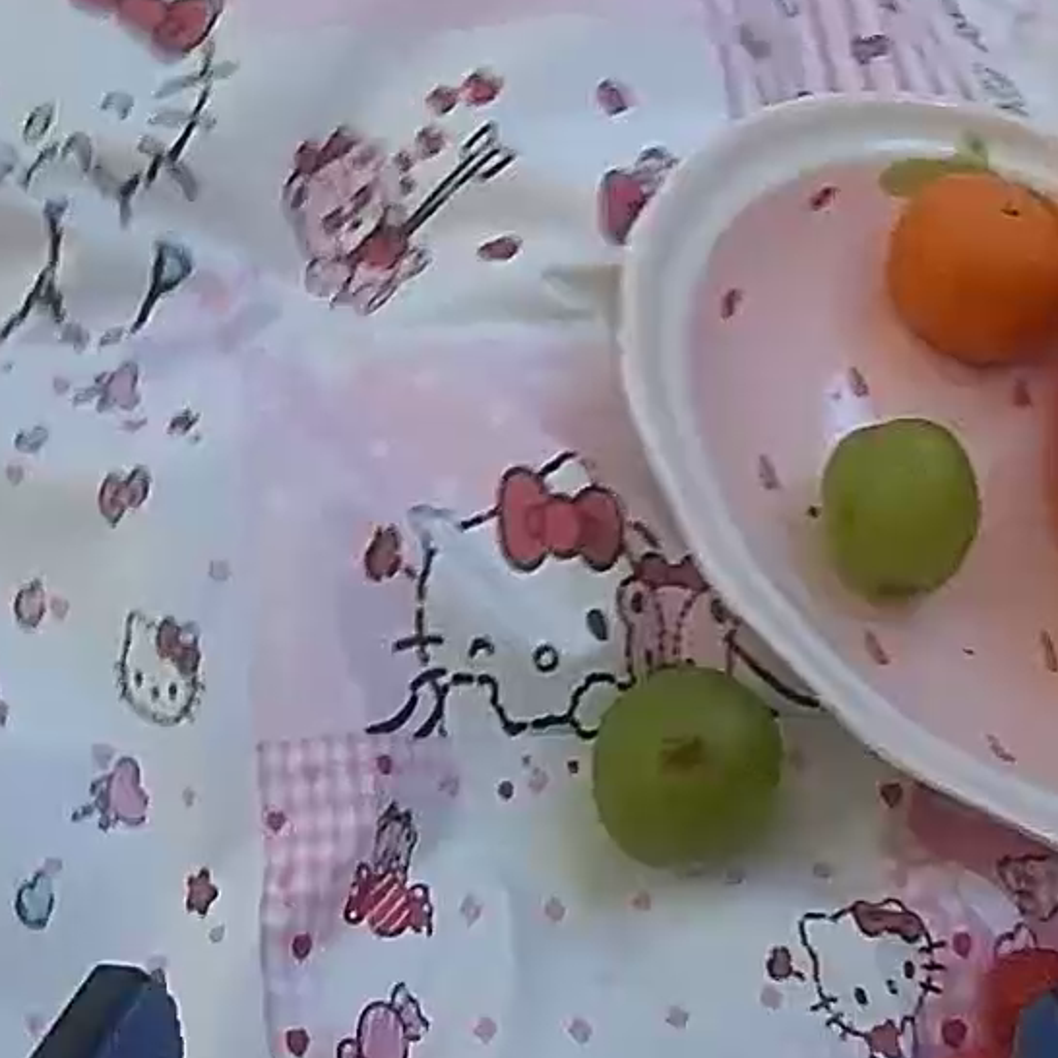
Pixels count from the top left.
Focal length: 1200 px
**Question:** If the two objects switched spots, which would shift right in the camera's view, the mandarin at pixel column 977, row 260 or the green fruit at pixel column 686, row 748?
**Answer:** the green fruit

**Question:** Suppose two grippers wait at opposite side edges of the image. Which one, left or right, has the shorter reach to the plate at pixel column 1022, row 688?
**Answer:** right

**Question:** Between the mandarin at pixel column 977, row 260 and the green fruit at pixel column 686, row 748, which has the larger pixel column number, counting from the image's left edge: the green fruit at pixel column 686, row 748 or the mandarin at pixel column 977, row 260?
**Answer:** the mandarin

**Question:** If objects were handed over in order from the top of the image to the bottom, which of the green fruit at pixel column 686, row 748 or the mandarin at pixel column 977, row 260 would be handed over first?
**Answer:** the mandarin

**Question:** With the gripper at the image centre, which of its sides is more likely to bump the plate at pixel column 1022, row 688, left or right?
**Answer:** right

